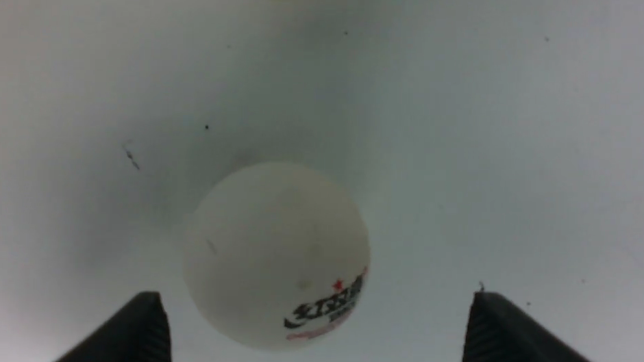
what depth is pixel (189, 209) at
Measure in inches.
6.3 inches

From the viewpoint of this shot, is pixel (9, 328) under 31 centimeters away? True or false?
True

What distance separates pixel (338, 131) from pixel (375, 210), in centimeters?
2.4 centimeters

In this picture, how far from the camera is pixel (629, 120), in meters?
0.195 meters

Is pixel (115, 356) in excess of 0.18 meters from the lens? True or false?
False

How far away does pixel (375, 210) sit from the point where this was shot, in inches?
6.8 inches

